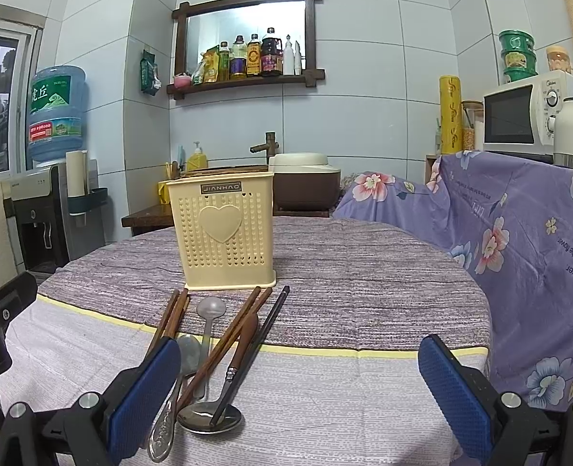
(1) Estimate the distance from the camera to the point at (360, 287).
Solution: 38.8 centimetres
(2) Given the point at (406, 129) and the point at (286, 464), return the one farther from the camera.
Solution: the point at (406, 129)
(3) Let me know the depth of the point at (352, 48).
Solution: 119.7 centimetres
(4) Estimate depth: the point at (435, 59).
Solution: 115.4 centimetres
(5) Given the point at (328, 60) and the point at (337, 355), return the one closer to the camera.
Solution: the point at (337, 355)
